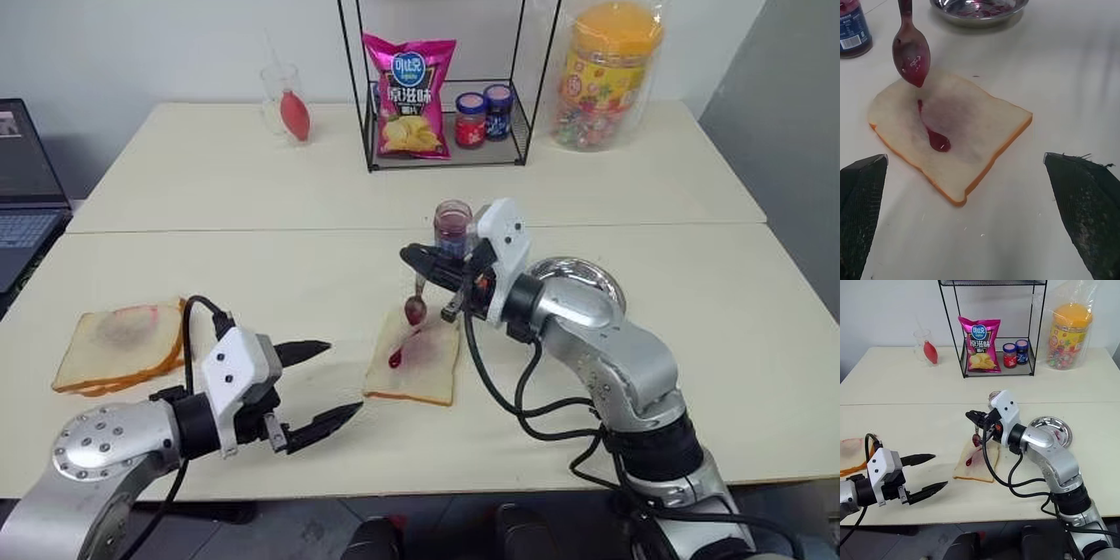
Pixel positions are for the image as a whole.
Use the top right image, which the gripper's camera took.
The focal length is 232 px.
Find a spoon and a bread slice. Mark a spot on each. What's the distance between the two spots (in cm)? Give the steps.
Spoon: pixel (911, 58), depth ≈ 17.1 cm
Bread slice: pixel (959, 125), depth ≈ 20.9 cm
Difference in the image plane ≈ 6.1 cm
Depth difference = 20.9 − 17.1 = 3.8 cm
Straight-line distance = √(difference in the image plane² + depth difference²) = √(6.1² + 3.8²) = 7.2 cm
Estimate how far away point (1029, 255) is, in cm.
15.3
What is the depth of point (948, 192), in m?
0.174
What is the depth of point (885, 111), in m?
0.227
